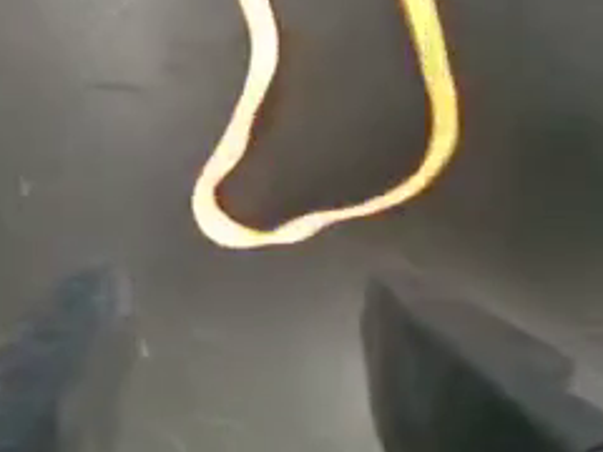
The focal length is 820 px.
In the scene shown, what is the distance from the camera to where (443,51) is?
0.147 m

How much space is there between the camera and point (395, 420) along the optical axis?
0.097m

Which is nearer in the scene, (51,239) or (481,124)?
(481,124)

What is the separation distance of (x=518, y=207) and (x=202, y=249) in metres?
0.059

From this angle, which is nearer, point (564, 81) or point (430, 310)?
point (430, 310)

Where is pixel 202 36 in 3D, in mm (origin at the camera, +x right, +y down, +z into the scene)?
(-19, -37, 155)

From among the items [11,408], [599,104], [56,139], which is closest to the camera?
[11,408]

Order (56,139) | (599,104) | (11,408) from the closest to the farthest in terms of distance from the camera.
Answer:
(11,408), (599,104), (56,139)

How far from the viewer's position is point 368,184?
15.4 cm

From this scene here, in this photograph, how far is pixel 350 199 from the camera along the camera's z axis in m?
0.155

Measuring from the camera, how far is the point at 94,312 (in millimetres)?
84

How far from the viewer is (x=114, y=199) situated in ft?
0.542

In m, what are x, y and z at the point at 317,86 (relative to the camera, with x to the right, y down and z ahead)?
(0.003, -0.026, 0.152)

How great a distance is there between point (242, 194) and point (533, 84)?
5.6cm

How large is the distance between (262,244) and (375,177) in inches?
1.00

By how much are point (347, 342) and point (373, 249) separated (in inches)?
0.74

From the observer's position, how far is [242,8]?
0.501 feet

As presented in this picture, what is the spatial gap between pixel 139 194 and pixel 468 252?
6.4cm

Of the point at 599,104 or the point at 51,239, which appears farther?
the point at 51,239

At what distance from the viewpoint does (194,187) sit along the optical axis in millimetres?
161

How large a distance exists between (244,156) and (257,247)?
0.018 metres

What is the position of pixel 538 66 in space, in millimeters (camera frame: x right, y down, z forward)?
(40, -27, 144)

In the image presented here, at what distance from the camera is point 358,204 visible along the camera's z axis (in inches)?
6.08
